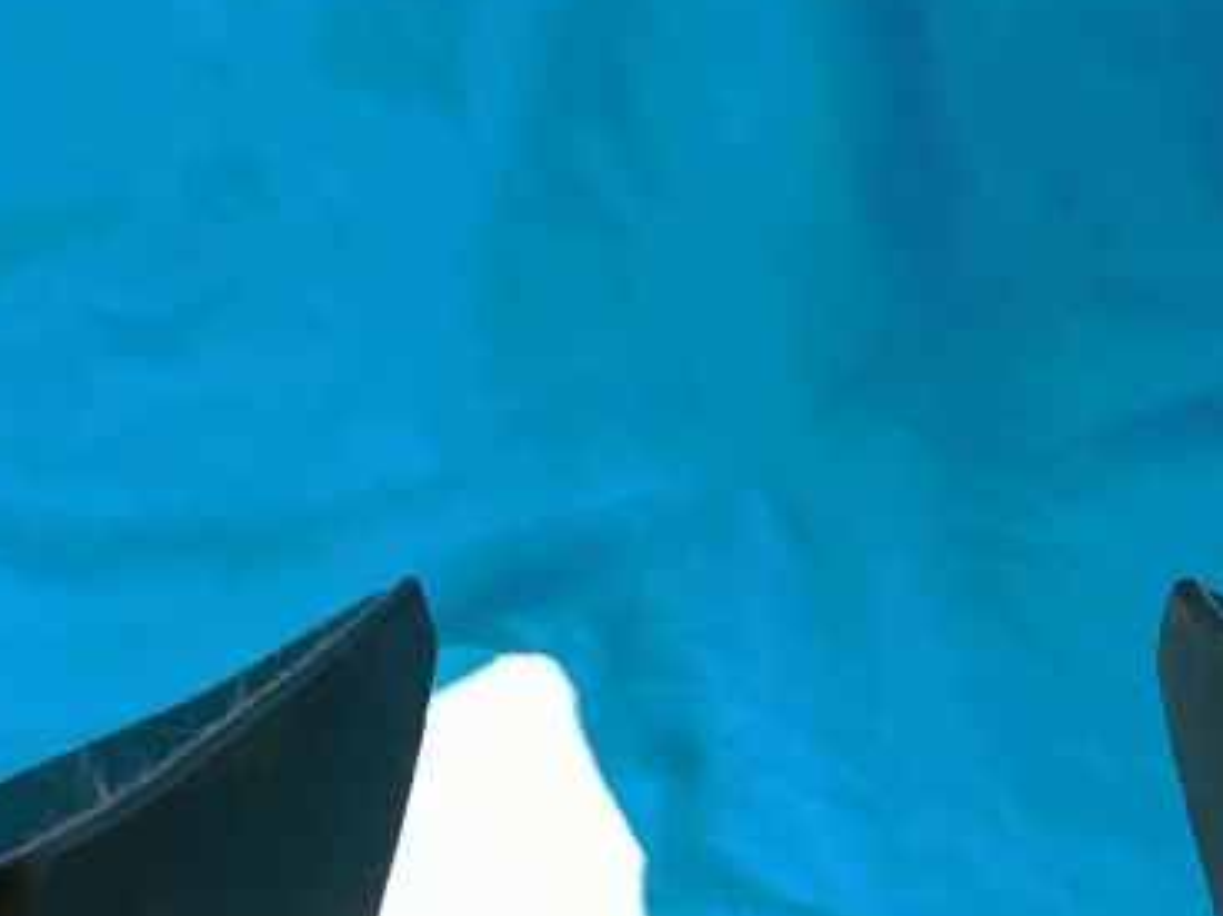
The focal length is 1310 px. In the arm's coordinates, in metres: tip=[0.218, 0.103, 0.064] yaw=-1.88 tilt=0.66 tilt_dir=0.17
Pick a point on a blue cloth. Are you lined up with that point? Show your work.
Blue cloth: pixel (808, 168)
Spot straight below the gripper: (926, 467)
Error right in the picture: about -0.020 m
Error up in the picture: about 0.045 m
Picture right, in the arm's axes = (cos(yaw), sin(yaw)) = (cos(-1.88), sin(-1.88)) = (-0.304, -0.953)
Picture up, in the arm's axes = (-sin(yaw), cos(yaw)) = (0.953, -0.304)
Move = error right * picture right + error up * picture up = -0.020 * (-0.304, -0.953) + 0.045 * (0.953, -0.304) = (0.049, 0.005) m
Target = tip + move = (0.218, 0.103) + (0.049, 0.005) = (0.267, 0.108) m
Distance to move = sqrt(0.049^2 + 0.005^2) = 0.049 m
Lined up (within 0.02 m)? 0.049 >= 0.02, so no
